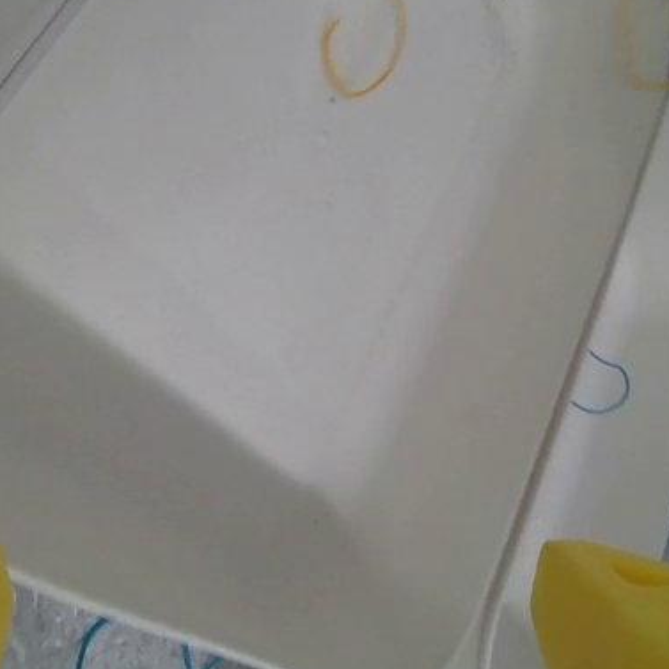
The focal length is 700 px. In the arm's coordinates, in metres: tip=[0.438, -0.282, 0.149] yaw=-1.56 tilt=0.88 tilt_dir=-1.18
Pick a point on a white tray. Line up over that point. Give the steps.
White tray: at (219, 336)
Where the gripper would land: (0, 454)
Offset right in the picture ≈ 0.111 m
Offset up in the picture ≈ 0.003 m
Picture right, in the arm's axes = (cos(yaw), sin(yaw)) = (cos(-1.56), sin(-1.56)) = (0.011, -1.000)
Picture up, in the arm's axes = (-sin(yaw), cos(yaw)) = (1.000, 0.011)
Move = offset right × picture right + offset up × picture up = 0.111 × (0.011, -1.000) + 0.003 × (1.000, 0.011) = (0.004, -0.111) m
Target = tip + move = (0.438, -0.282) + (0.004, -0.111) = (0.442, -0.393) m
Length of the move = √(0.004² + (-0.111)²) = 0.111 m
Already lined up (within 0.02 m)? 0.111 ≥ 0.02, so no
